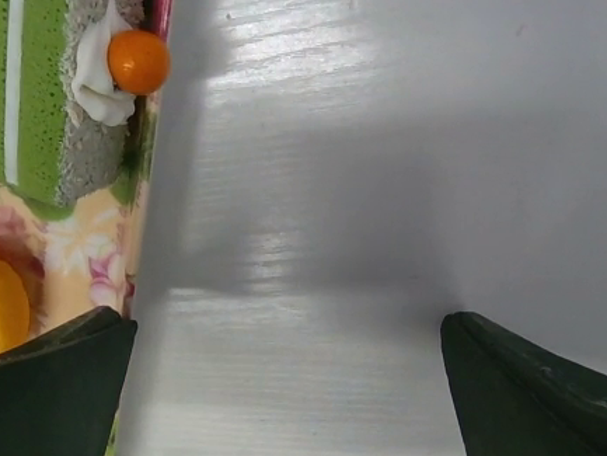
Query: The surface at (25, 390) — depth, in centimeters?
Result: 9.0 cm, roughly.
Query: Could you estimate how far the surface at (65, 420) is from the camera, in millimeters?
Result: I'd estimate 106 mm.
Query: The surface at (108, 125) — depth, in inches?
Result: About 4.9 in.
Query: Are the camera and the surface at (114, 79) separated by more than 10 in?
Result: no
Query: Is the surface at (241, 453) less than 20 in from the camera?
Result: yes
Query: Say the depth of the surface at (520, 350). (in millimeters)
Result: Around 108 mm.
